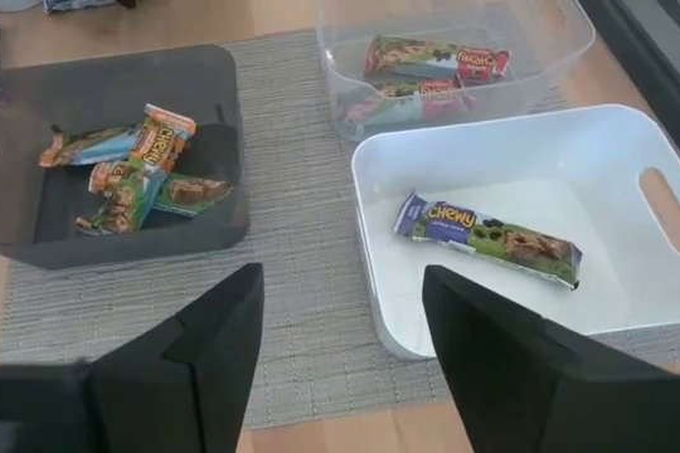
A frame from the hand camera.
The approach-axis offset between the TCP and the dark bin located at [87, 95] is 24.4 centimetres.
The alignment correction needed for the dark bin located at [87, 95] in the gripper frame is 18.4 centimetres left and 4.2 centimetres up.
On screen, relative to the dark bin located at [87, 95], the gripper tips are lower.
